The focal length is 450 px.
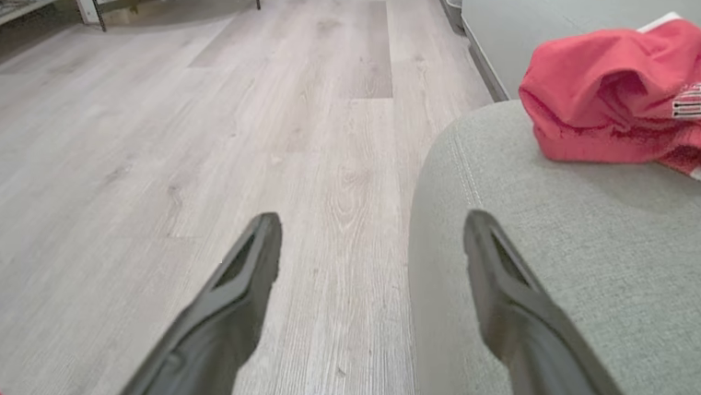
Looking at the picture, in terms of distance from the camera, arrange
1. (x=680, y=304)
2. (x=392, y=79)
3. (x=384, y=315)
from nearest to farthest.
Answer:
(x=680, y=304), (x=384, y=315), (x=392, y=79)

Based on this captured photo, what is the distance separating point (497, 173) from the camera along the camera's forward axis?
0.405 m

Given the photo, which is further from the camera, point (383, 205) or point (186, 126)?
point (186, 126)

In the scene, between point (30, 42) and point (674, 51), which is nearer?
point (674, 51)

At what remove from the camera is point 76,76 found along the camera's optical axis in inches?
65.82

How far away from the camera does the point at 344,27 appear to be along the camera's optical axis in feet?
6.523

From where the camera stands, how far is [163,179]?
1078mm

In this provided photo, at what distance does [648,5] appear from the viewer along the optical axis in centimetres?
74.4

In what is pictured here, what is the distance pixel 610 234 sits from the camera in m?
0.308

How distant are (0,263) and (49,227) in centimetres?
10.4

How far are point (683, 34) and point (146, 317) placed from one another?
779mm

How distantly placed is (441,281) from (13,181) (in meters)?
1.145

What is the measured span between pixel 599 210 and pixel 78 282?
830 millimetres

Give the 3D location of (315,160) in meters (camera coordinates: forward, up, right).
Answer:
(1.109, 0.089, -0.083)

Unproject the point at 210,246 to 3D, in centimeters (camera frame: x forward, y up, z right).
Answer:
(88.2, -9.1, -25.9)

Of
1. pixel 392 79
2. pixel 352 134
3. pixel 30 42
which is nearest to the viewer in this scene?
pixel 352 134

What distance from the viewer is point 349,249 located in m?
0.850

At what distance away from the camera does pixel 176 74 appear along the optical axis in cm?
163.1

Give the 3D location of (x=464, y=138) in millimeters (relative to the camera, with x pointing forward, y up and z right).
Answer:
(482, 62, 121)

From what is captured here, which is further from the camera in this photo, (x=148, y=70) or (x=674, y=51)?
(x=148, y=70)

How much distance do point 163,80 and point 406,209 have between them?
1.076 metres

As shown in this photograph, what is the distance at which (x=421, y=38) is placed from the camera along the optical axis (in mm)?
1821

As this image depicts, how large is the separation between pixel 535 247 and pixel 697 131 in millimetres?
138
